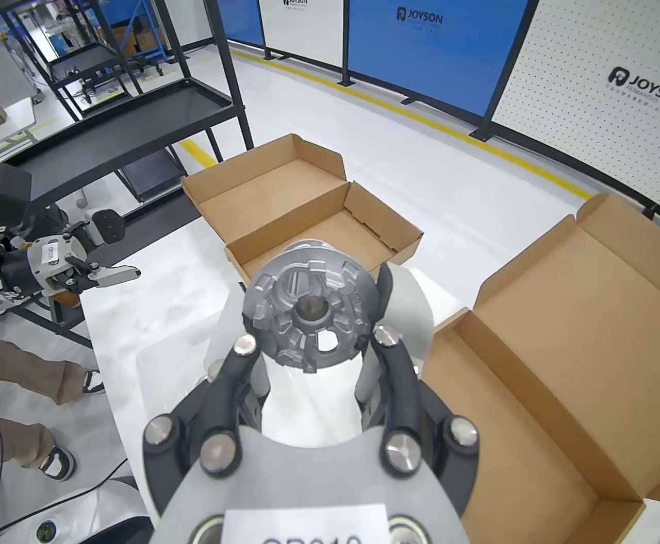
(1) I need to know: is the point at column 391, row 288 over 20cm from the camera? Yes or no?
Solution: no
(2) does the point at column 149, row 411 exceed 20cm in distance from the camera
Yes or no?
Solution: yes
(3) Could you work out the distance between the point at column 383, row 372 and the point at column 111, row 445? Give it in centimeters. Leave out the unit.
Solution: 136.2
(4) Give me the direct distance from the point at column 485, row 53 to the point at column 127, row 326. Give it in centimeters. Leave out the unit.
Solution: 205.1
(5) From where the camera sits, does the point at column 111, row 445 lie nearer than the point at column 383, row 372? Yes or no?
Solution: no
(6) Next, the distance between the point at column 149, row 411 and the point at column 458, row 189. Give it in centimeters. Leave out the unit.
Solution: 154.2
(7) Now determine: the point at column 485, row 53 or the point at column 127, row 326, which is farther from the camera?
Solution: point at column 485, row 53
